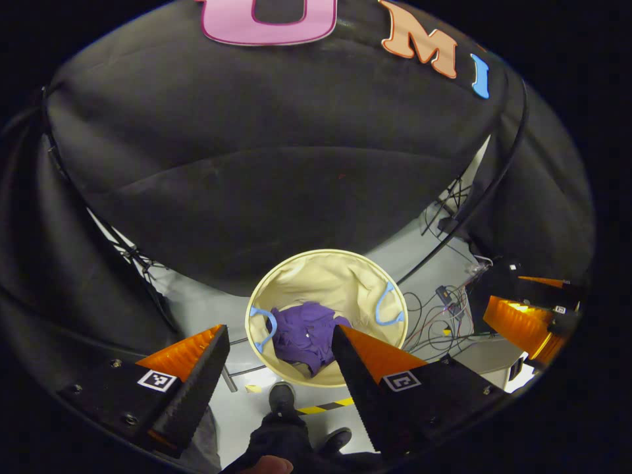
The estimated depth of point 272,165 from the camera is 17 in.
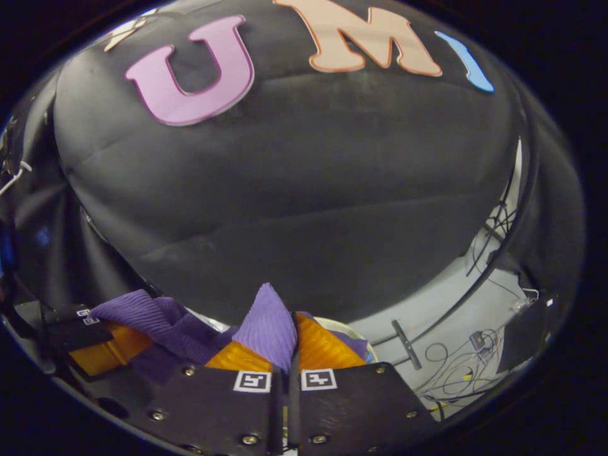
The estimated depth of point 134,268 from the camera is 19 in.
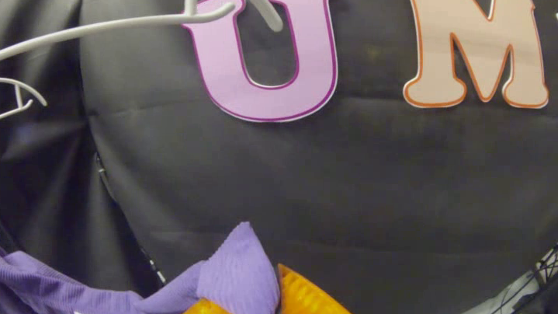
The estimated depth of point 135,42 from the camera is 17 in.
